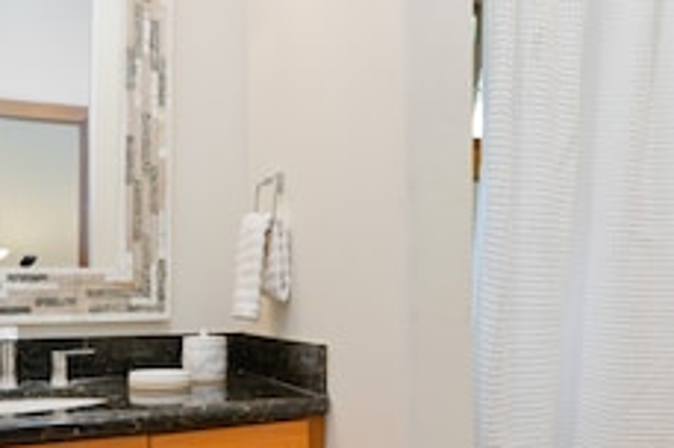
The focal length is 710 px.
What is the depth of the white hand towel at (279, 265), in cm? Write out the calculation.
Edge pixels: (277, 216), (277, 302)
Physical span ≈ 19.2 cm
Span in pixels = 302 − 216 = 86 px
Distance from the camera = focal length × physical span / span in pixels = 710 × 19.2 / 86 = 158.5 cm
